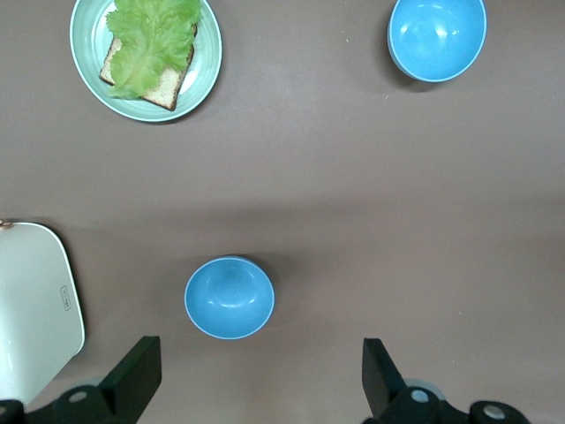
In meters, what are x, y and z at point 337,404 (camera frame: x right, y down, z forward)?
(0.097, 0.349, 0.631)

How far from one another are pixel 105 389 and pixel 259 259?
0.448m

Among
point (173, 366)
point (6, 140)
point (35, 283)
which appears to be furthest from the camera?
point (173, 366)

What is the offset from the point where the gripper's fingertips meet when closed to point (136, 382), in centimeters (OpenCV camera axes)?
(-4.5, -0.1, -3.9)

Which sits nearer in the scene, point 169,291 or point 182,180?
point 182,180

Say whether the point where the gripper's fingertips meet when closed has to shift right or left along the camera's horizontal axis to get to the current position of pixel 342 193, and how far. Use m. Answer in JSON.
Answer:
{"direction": "right", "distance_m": 0.102}

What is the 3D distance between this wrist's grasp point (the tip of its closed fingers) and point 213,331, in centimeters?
39.8

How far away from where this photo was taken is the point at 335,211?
0.549m

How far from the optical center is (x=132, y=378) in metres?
0.123

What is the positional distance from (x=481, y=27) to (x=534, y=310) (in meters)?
0.489

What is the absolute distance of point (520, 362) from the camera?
63.5 centimetres

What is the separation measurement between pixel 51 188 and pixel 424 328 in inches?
25.79

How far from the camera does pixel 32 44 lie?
0.471m

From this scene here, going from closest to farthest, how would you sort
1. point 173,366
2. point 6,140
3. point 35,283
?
1. point 35,283
2. point 6,140
3. point 173,366

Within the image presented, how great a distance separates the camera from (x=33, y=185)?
0.512 metres

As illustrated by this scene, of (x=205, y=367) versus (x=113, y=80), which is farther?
(x=205, y=367)

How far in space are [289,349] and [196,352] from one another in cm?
16.1

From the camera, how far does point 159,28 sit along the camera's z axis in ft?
1.459

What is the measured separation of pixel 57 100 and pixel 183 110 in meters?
0.183

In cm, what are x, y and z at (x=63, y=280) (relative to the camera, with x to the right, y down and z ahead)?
(-33.9, 9.8, 51.7)

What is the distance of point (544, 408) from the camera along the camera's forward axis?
2.170ft

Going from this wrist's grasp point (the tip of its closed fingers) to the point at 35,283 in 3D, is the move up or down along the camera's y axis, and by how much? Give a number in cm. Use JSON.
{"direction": "down", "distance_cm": 2.9}

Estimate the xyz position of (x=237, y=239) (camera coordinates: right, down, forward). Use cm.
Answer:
(-7.6, 3.8, 55.0)

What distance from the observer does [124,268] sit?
550 mm

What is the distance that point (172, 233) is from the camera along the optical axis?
1.778 ft

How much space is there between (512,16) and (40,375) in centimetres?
83.1

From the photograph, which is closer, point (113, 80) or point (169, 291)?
point (113, 80)
